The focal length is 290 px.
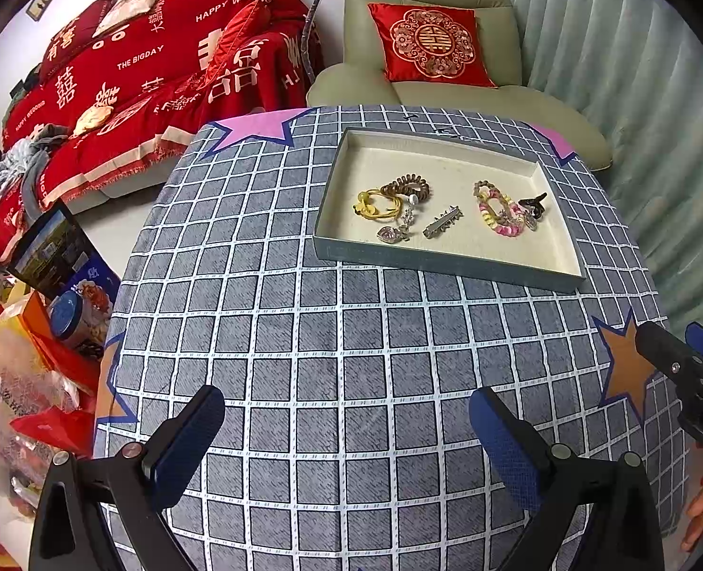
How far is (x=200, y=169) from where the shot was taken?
0.39 meters

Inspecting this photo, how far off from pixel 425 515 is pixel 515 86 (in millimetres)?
1395

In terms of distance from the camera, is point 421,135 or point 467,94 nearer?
point 421,135

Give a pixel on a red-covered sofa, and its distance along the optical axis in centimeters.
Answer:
(152, 88), 96.3 centimeters

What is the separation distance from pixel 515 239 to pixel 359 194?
0.19 metres

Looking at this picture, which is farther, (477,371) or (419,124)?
(419,124)

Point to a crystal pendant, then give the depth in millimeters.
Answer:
(393,234), 296 millimeters

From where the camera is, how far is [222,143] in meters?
0.42

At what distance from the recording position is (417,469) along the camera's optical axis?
191mm

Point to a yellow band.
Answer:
[375,205]

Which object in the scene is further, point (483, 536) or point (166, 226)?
point (166, 226)

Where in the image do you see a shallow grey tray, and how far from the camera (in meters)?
(443, 259), 0.260 meters

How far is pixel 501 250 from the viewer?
294mm

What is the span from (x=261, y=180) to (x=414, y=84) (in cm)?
76.3

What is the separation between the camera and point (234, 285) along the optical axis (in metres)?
0.28

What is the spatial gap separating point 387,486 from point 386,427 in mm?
48

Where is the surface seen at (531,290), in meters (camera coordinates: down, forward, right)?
(0.002, 0.271, 0.191)

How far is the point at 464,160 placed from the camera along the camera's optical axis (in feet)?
1.24

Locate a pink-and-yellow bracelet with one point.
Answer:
(500, 212)

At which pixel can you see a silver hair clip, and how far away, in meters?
[444,222], 0.302 meters

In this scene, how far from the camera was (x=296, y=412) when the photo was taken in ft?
0.71

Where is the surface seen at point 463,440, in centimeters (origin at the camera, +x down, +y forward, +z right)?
(12.4, 20.1, 9.2)

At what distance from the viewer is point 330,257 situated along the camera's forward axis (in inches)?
11.21
